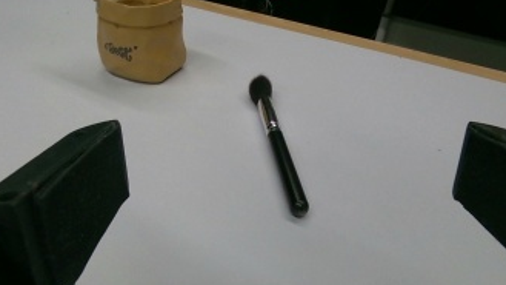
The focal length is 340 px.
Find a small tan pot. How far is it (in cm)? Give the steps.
Position in the image: (140, 45)
Endpoints: (97, 33), (182, 33)
Apparent size = 182 − 97 = 85 px
Physical size ≈ 7.7 cm
Depth = focal length × physical size / apparent size = 340 × 7.7 / 85 = 30.8 cm
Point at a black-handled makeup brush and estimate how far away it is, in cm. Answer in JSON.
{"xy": [260, 83], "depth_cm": 29.9}
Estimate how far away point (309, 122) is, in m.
0.29
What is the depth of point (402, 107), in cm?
31.6
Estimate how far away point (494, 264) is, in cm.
18.5
